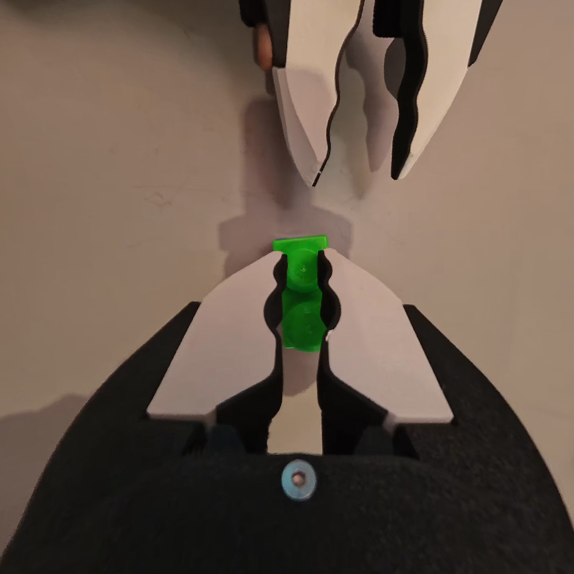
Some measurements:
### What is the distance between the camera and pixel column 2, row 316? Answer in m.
0.231

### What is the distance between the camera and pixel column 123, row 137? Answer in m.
0.209

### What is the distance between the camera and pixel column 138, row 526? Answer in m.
0.046

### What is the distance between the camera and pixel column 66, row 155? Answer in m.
0.212

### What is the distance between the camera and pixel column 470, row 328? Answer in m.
0.227

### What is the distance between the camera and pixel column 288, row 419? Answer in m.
0.242

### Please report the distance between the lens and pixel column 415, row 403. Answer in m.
0.065

